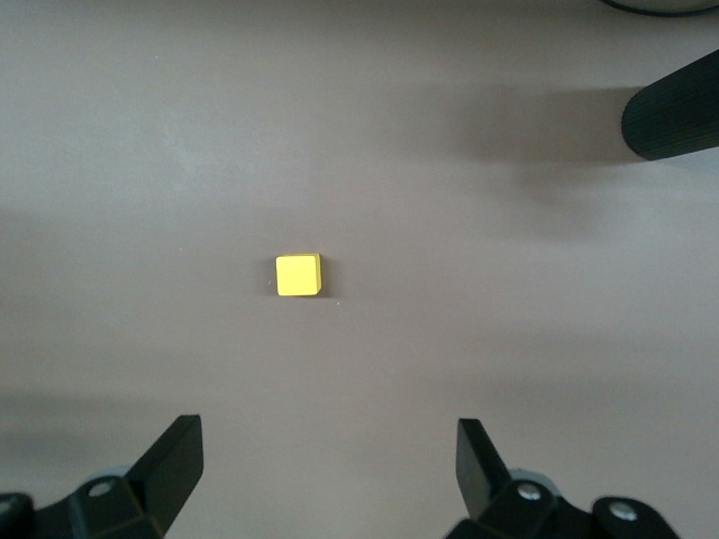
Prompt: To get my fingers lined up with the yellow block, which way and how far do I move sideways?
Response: Left 0.065 m

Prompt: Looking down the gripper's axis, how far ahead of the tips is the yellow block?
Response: 0.385 m

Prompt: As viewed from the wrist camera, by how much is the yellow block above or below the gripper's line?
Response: Up 0.017 m

